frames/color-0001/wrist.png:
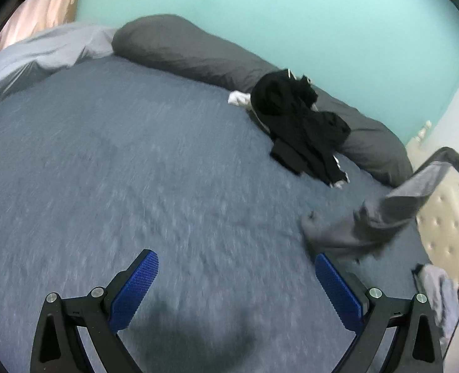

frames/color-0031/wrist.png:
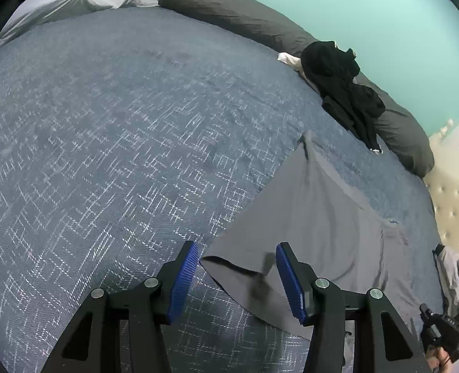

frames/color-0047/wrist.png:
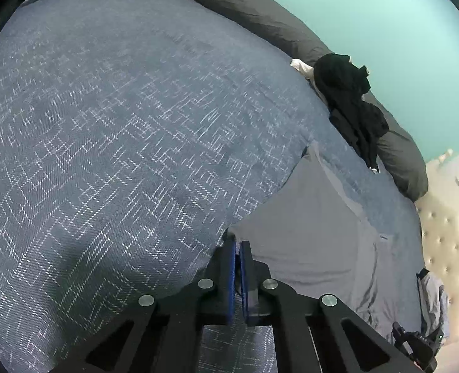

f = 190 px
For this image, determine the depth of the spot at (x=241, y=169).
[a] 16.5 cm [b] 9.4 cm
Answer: a
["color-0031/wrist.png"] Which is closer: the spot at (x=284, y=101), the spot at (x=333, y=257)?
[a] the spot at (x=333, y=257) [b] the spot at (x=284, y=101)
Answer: a
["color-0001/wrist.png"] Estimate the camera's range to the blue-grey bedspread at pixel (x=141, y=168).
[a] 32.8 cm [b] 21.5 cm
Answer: a
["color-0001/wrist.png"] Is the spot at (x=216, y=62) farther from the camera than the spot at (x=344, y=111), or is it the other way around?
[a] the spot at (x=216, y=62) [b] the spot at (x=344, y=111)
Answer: b
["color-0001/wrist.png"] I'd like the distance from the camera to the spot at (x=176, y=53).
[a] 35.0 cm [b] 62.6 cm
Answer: b
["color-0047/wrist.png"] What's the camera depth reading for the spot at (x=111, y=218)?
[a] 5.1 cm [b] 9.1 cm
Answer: b
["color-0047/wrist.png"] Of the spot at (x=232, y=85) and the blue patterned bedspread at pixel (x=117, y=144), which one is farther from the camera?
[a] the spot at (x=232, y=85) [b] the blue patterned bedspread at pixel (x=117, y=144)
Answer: a
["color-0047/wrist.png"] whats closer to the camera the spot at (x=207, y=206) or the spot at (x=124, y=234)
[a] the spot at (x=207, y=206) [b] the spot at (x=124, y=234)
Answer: b
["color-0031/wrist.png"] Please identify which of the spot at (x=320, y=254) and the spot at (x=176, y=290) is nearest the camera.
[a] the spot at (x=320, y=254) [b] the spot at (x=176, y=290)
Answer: b
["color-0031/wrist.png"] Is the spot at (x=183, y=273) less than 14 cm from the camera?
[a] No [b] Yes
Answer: b
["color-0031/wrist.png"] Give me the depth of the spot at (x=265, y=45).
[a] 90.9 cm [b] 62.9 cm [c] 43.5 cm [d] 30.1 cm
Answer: b
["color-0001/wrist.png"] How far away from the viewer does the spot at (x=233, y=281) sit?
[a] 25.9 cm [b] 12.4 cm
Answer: a
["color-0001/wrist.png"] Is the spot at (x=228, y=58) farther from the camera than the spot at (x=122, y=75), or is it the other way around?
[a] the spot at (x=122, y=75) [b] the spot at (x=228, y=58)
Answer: b
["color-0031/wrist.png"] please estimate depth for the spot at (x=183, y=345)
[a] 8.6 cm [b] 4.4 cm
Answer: a
